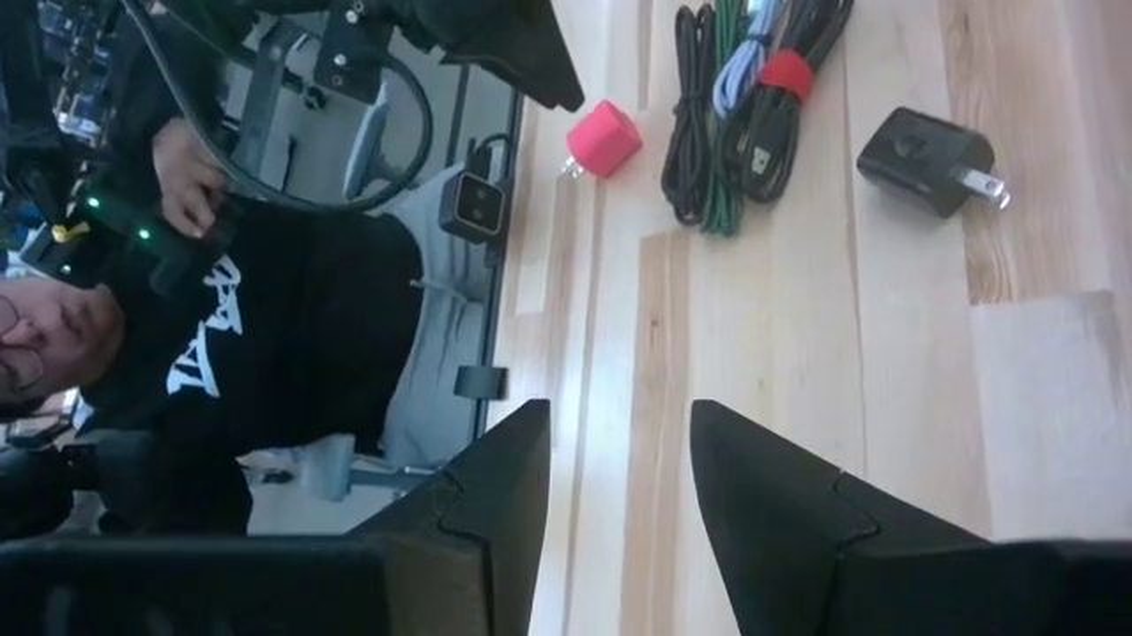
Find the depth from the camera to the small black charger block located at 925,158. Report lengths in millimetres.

239 mm

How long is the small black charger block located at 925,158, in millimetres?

59 mm

